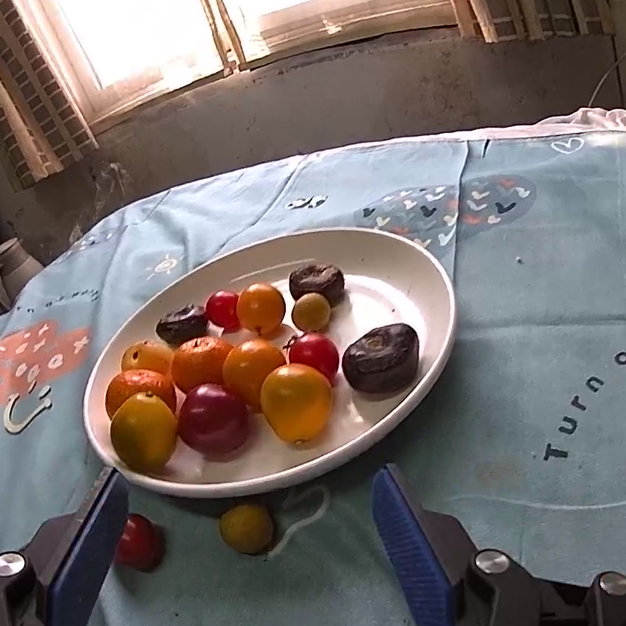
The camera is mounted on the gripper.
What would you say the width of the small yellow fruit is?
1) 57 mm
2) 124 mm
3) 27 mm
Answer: 3
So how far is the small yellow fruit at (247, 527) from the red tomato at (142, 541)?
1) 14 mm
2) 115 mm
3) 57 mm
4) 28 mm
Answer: 3
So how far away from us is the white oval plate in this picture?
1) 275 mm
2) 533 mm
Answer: 1
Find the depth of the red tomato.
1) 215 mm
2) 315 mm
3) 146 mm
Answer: 1
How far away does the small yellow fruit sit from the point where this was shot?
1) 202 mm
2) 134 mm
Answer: 1
